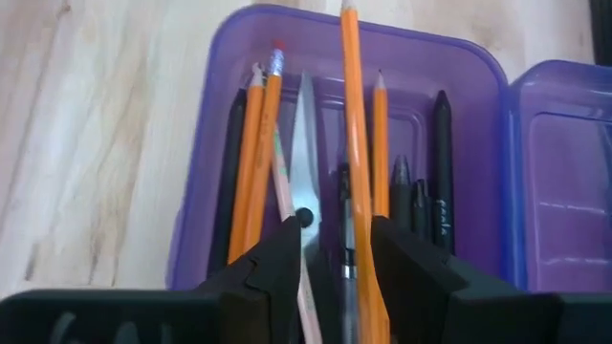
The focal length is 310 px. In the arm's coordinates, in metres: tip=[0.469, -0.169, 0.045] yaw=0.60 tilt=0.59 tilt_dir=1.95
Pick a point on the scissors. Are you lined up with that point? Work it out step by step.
Scissors: at (304, 143)
Spot straight below the gripper: (316, 230)
Offset right in the picture ≈ -0.006 m
Offset up in the picture ≈ 0.044 m
Picture right, in the arm's axes = (cos(yaw), sin(yaw)) = (cos(0.60), sin(0.60)) = (0.825, 0.565)
Picture up, in the arm's axes = (-sin(yaw), cos(yaw)) = (-0.565, 0.825)
Move = offset right × picture right + offset up × picture up = -0.006 × (0.825, 0.565) + 0.044 × (-0.565, 0.825) = (-0.030, 0.033) m
New position = tip + move = (0.469, -0.169) + (-0.030, 0.033) = (0.439, -0.136) m
Distance to move = √((-0.030)² + 0.033²) = 0.045 m
Lined up (within 0.02 m)? 0.045 ≥ 0.02, so no
